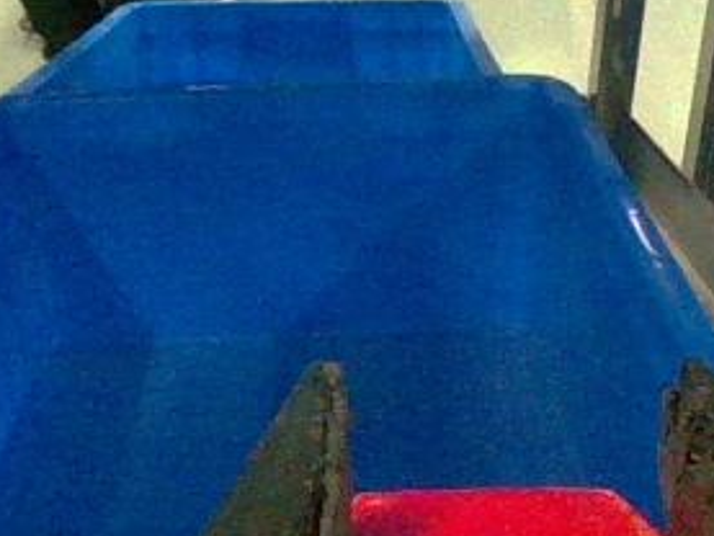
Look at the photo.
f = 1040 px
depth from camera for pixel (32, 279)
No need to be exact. 60 cm
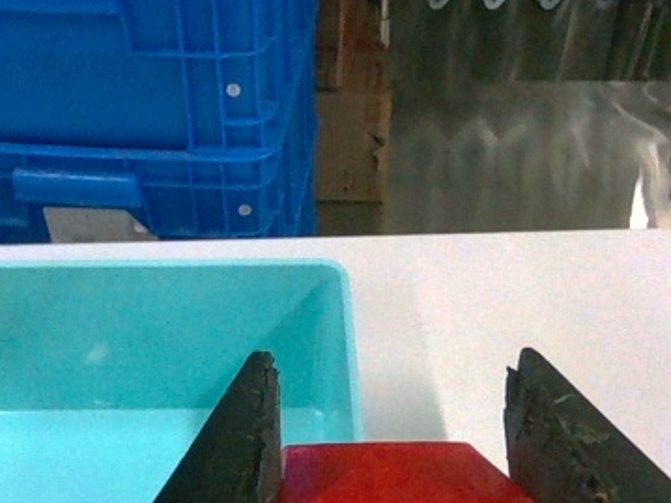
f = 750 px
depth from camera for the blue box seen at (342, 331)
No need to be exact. 34 cm
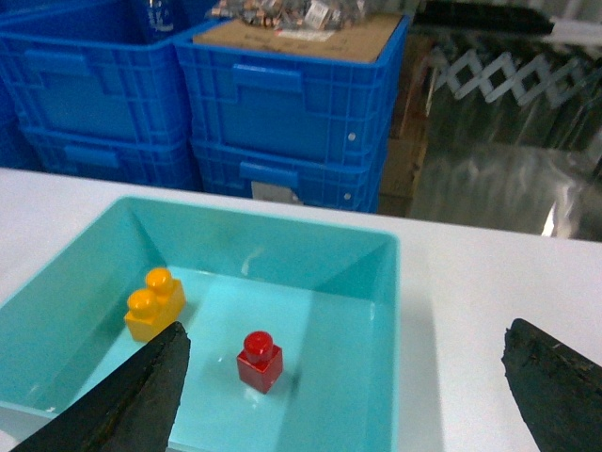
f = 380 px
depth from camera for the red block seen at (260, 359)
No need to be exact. 33 cm
